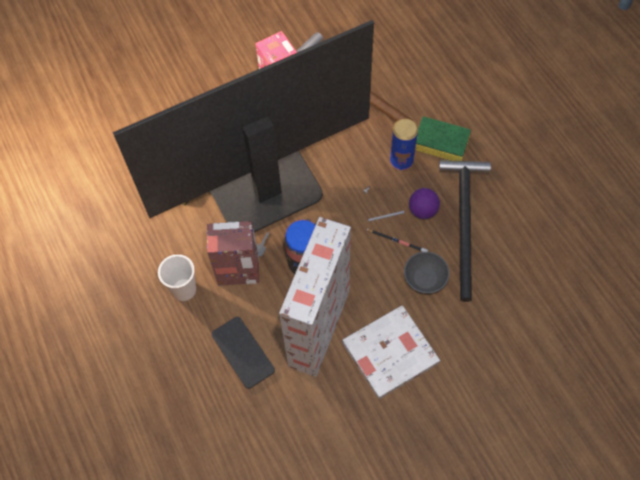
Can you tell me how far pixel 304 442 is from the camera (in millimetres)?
1711

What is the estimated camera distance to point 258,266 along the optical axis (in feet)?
6.099

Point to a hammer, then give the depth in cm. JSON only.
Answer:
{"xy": [465, 217], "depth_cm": 188.6}

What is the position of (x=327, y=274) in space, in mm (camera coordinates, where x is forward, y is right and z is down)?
(1533, 13, 60)

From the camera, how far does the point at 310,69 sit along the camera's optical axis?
1.648 metres

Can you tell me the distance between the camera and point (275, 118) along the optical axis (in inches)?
68.05

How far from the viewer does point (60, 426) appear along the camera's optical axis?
173.5cm

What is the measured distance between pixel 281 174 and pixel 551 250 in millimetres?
607

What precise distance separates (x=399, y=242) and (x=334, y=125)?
0.284 metres

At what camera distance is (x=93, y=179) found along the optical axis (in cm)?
197.5

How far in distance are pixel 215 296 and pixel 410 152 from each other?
1.698ft

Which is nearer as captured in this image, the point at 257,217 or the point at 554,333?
the point at 554,333

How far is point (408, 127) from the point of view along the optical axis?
73.20 inches

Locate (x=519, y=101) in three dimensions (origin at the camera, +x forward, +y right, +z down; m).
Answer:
(2.042, 0.461, -0.320)

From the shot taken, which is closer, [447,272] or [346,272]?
[346,272]

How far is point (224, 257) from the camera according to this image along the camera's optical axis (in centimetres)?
173.2

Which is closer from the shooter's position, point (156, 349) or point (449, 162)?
point (156, 349)

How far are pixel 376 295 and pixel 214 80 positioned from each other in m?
0.661
